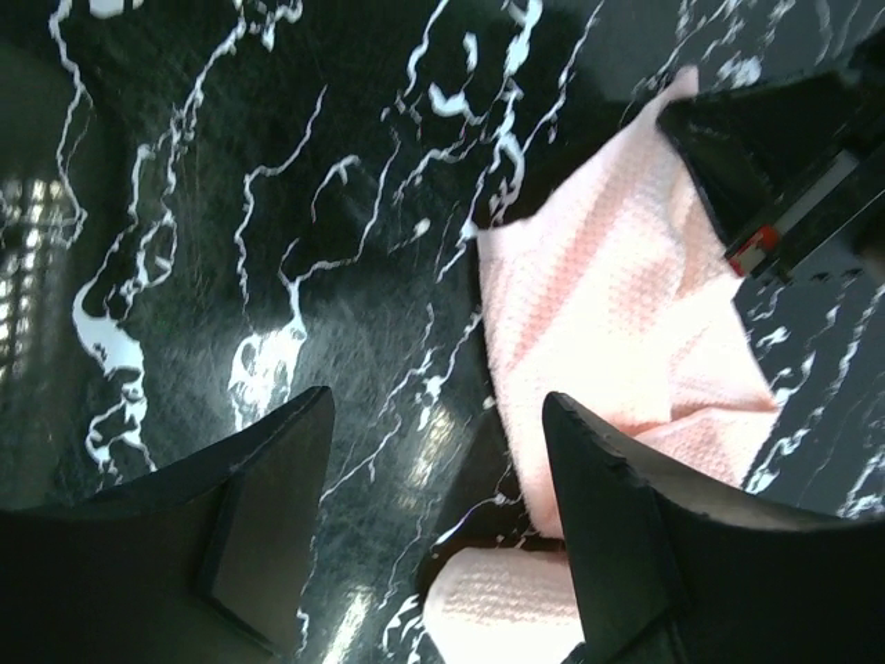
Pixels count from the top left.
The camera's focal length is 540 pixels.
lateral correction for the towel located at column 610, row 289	Right
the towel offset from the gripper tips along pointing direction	3.6 in
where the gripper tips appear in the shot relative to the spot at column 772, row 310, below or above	Below
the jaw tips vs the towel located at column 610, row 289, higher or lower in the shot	Lower
